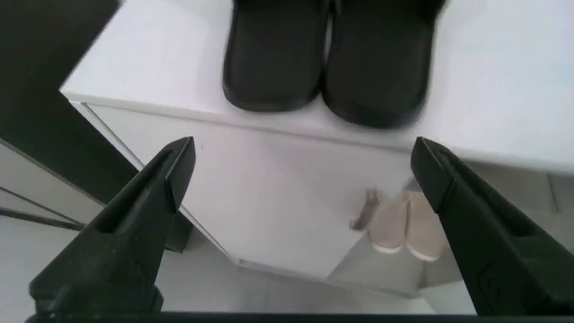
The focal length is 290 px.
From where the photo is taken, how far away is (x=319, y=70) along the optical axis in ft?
0.800

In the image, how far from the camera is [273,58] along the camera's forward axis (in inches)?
9.69

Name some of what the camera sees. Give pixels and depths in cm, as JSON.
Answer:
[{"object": "black slippers", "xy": [273, 54], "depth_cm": 24.8}]

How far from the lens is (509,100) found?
0.247 metres

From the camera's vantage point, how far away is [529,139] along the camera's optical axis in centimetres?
23.3

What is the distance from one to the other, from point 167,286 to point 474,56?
0.974 m

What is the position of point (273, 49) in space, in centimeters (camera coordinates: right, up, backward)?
(-1.0, 9.4, -24.9)

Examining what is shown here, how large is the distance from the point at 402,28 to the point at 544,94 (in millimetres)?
134

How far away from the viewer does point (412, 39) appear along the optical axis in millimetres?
237

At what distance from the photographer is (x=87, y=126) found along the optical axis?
1.787 ft

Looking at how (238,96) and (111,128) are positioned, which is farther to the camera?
(111,128)

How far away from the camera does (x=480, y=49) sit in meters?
0.266

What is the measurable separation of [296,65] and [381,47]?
0.070m

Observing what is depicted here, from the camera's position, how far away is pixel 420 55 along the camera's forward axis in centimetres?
23.1

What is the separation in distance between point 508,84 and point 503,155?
69mm

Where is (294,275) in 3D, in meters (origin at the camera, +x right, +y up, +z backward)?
(0.028, -0.344, -0.873)
